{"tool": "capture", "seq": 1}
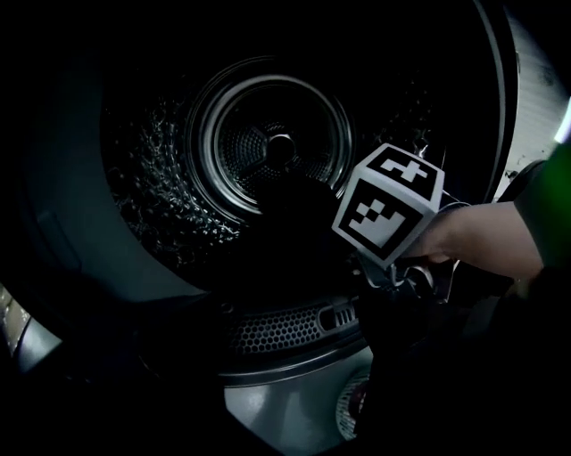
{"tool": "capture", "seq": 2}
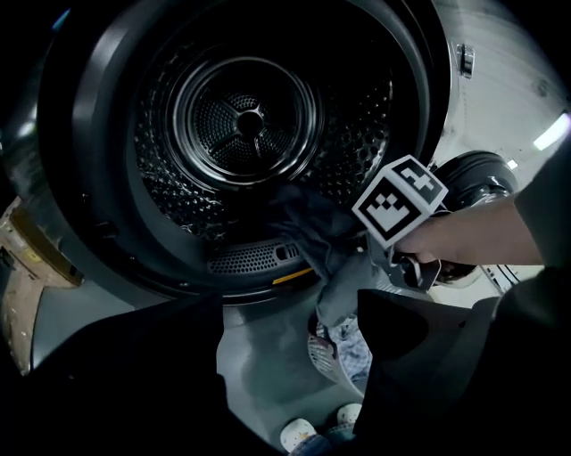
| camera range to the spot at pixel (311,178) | 22.0 in |
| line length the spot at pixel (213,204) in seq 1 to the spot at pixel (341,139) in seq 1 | 19.4 in |
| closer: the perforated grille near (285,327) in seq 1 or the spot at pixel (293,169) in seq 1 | the perforated grille near (285,327) in seq 1 |
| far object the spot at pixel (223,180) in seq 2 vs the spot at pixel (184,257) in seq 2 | the spot at pixel (223,180) in seq 2 |
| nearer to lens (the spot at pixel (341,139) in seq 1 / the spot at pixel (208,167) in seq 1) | the spot at pixel (208,167) in seq 1 |
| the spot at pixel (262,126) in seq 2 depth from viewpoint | 16.6 in |
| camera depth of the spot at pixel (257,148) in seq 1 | 15.2 in |
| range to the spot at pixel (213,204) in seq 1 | 15.9 in |
